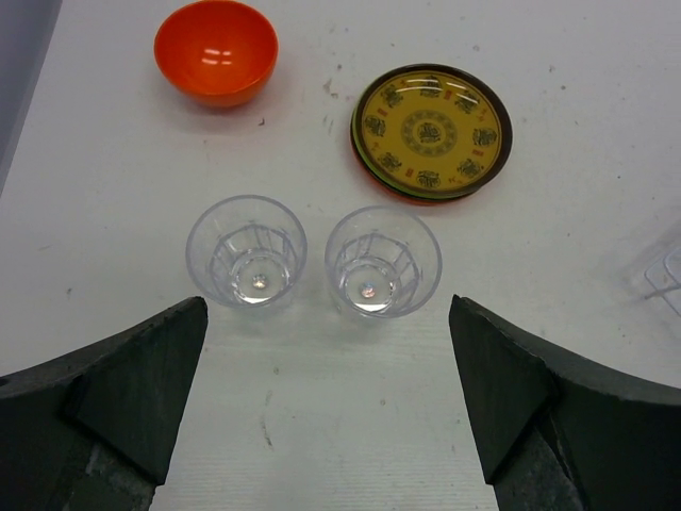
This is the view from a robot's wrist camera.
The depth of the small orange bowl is 0.410 metres.
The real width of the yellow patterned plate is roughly 0.151 metres.
